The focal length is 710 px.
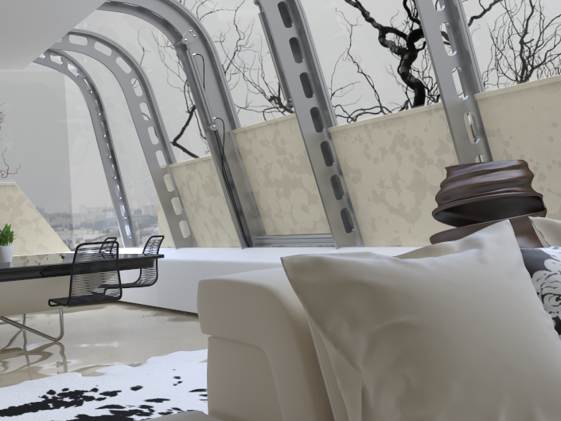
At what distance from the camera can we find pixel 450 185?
365 centimetres

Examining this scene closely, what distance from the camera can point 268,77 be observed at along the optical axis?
21.0 feet

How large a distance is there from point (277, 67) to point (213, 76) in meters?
1.38

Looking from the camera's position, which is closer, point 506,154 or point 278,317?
point 278,317

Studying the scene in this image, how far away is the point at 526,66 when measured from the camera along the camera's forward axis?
4.32 metres

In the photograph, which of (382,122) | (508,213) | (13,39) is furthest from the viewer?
(13,39)

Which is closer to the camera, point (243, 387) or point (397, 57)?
point (243, 387)

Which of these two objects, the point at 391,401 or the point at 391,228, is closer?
the point at 391,401

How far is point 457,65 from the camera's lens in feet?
15.0

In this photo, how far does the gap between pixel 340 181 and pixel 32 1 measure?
2.94 m

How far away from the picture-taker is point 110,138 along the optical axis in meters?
9.69

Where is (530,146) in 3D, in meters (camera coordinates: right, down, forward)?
(1.55, -0.40, 4.41)

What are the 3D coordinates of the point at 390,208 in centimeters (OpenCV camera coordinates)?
(87, -2, 562)

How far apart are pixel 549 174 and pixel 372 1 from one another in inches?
70.9

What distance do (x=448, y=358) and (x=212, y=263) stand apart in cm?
593

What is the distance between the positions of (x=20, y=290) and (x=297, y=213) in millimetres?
2541

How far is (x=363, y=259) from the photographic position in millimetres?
1535

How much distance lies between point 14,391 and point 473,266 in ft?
12.4

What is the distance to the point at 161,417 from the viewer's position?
6.31 ft

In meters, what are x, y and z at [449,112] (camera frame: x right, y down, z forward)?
(1.08, -0.63, 4.53)

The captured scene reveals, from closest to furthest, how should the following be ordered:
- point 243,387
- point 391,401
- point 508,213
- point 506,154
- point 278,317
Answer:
point 391,401 → point 278,317 → point 243,387 → point 508,213 → point 506,154

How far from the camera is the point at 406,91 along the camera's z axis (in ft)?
16.9

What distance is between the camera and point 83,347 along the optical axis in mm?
6100
